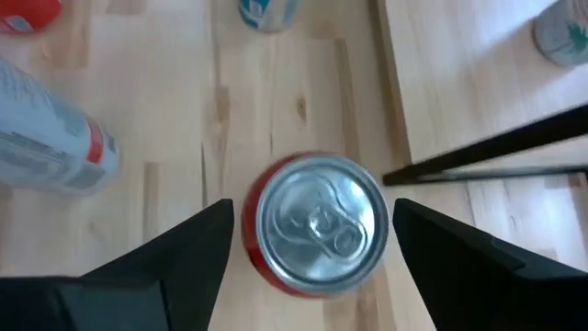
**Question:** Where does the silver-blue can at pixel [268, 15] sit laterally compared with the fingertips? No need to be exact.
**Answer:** left: 0.03m

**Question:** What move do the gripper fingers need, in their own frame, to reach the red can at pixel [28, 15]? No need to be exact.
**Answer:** left: 0.20m; up: 0.08m; forward: 0.14m

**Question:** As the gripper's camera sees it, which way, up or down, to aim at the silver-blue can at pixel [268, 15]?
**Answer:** up

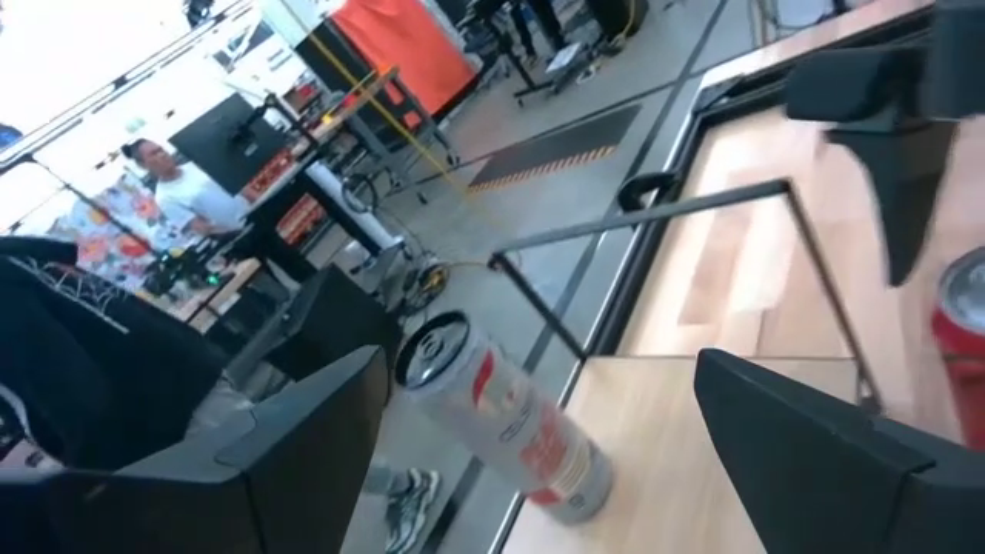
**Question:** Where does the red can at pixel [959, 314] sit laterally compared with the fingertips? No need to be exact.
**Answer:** right: 0.21m

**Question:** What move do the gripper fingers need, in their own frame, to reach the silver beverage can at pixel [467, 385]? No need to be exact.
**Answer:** left: 0.03m; down: 0.08m; forward: 0.13m

